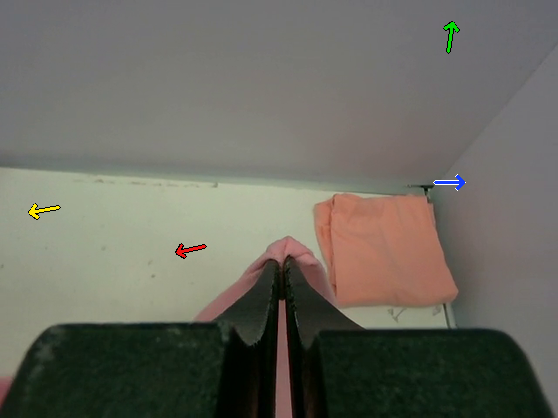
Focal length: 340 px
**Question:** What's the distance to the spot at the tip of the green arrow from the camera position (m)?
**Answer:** I'd say 0.444 meters.

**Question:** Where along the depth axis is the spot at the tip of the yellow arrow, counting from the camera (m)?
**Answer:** Approximately 0.636 meters.

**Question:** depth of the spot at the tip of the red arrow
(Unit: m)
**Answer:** The depth is 0.630 meters.

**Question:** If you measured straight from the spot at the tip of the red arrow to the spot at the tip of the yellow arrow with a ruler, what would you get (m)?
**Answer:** My estimate is 0.290 meters.

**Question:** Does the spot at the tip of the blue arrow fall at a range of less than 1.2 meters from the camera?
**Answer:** yes

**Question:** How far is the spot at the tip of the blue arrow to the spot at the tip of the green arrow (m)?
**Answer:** I get 0.326 meters.

